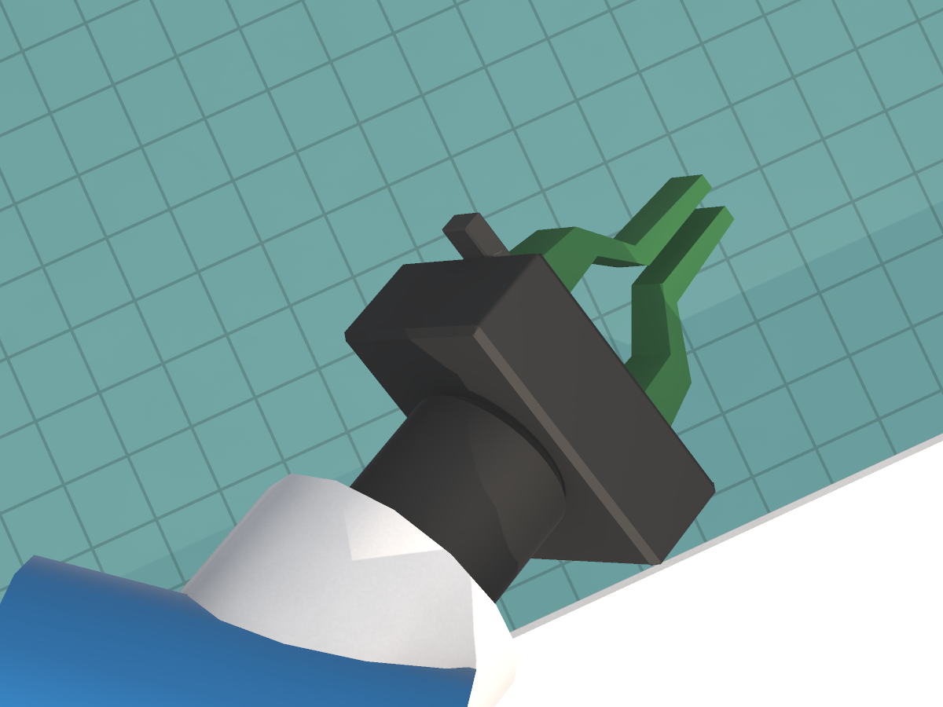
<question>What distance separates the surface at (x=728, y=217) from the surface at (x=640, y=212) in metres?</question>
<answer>0.02</answer>
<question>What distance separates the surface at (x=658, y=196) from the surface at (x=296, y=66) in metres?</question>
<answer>0.87</answer>
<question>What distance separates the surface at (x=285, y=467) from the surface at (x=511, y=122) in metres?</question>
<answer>0.22</answer>
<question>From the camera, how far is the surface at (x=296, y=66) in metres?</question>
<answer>1.58</answer>
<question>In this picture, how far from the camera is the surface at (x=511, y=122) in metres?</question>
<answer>1.57</answer>
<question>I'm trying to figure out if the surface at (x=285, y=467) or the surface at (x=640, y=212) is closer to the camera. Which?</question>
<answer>surface at (x=640, y=212)</answer>
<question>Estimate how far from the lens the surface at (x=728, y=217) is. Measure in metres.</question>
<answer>0.73</answer>
